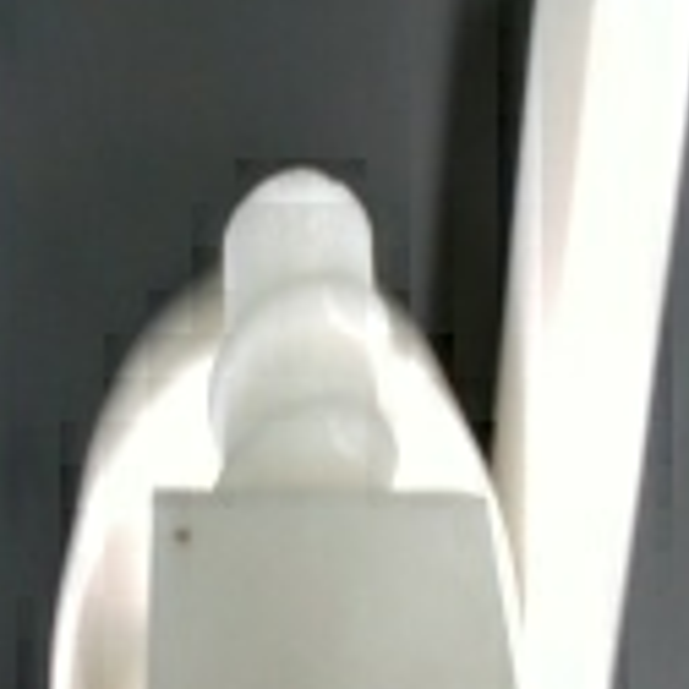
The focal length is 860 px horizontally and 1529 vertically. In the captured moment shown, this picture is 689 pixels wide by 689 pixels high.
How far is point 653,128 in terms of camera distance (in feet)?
0.583

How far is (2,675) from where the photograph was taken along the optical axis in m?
0.210

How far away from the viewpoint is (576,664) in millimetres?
200

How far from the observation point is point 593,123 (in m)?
0.176

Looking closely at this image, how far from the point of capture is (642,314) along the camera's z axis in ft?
0.607

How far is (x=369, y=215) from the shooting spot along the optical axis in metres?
0.204

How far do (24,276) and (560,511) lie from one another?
0.123 metres

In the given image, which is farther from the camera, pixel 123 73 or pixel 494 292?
pixel 494 292

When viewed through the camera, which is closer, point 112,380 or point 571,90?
point 571,90

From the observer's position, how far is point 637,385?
188 millimetres

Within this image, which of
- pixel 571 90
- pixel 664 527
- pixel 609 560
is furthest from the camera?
pixel 664 527

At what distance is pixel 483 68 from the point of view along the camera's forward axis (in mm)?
201

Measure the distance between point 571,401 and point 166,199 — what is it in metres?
0.092

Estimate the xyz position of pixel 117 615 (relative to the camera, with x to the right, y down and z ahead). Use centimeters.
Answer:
(-5.2, 3.5, 19.5)

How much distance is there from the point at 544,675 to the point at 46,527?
119mm

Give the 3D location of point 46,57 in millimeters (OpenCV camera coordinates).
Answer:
(-64, -35, 185)

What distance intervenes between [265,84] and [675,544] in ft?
0.423

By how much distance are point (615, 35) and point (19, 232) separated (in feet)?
0.419

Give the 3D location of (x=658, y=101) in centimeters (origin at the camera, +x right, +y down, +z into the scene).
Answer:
(6.2, -2.7, 17.7)

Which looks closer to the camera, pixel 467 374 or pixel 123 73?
pixel 123 73

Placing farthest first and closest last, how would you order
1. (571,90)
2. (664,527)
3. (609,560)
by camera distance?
(664,527) → (609,560) → (571,90)

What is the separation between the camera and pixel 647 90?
0.176m
